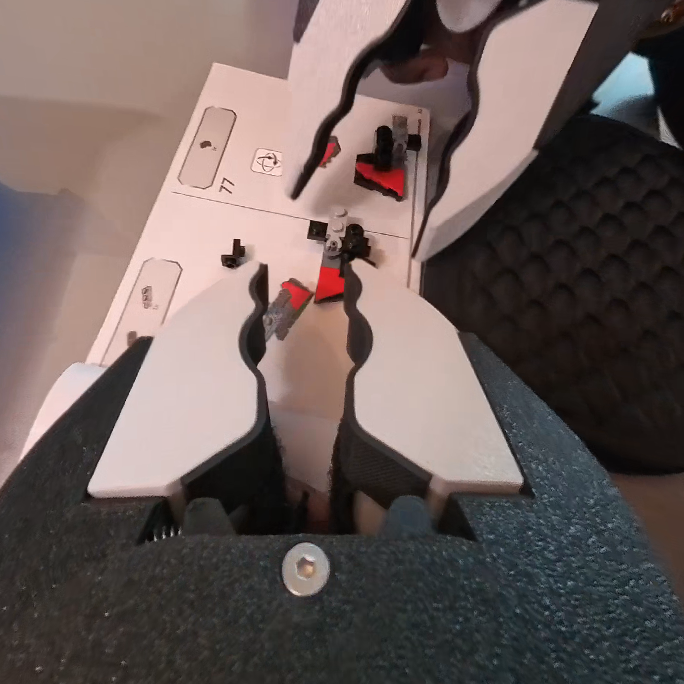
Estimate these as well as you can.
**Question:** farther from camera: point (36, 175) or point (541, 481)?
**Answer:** point (36, 175)

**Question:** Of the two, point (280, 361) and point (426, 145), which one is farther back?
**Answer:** point (426, 145)

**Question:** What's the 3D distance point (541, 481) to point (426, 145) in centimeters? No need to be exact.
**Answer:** 19cm

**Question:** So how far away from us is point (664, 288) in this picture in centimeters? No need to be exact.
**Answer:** 18cm

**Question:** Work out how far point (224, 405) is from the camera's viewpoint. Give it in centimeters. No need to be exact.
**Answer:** 8cm

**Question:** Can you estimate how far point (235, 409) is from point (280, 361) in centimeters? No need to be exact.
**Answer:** 8cm

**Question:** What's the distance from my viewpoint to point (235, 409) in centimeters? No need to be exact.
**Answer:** 8cm

